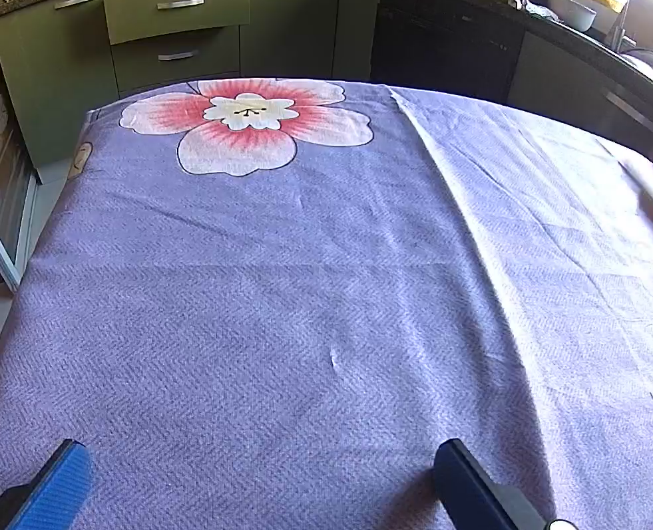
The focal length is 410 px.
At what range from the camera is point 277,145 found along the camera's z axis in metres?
0.229

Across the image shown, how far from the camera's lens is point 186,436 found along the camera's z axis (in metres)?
0.107

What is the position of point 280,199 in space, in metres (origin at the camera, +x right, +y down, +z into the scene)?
(-0.021, -0.031, 0.192)

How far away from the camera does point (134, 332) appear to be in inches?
5.13

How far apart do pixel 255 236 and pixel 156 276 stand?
0.147 ft

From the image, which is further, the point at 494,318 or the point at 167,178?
the point at 167,178

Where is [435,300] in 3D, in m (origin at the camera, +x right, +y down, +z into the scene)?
(0.043, 0.013, 0.158)

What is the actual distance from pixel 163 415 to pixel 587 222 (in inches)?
10.32

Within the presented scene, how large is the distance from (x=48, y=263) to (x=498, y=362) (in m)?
0.189

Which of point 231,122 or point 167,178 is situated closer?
point 167,178

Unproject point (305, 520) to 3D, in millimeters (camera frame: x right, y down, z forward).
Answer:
(-4, 68, 94)

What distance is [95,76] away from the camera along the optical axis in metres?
1.187

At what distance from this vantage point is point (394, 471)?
108 millimetres

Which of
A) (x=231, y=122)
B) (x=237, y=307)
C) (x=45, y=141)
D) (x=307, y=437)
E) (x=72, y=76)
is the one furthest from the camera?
(x=45, y=141)

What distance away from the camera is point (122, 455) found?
99mm

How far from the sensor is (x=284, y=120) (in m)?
0.256

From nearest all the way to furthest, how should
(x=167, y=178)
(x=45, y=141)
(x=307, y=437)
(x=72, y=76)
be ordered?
1. (x=307, y=437)
2. (x=167, y=178)
3. (x=72, y=76)
4. (x=45, y=141)

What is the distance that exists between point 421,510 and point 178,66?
1.564 meters

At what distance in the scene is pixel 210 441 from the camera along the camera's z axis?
107 mm

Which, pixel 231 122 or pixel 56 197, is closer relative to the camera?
pixel 231 122

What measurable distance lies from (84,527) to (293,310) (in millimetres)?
100

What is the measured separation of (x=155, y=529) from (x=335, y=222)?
142mm

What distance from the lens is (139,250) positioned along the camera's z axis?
159 millimetres
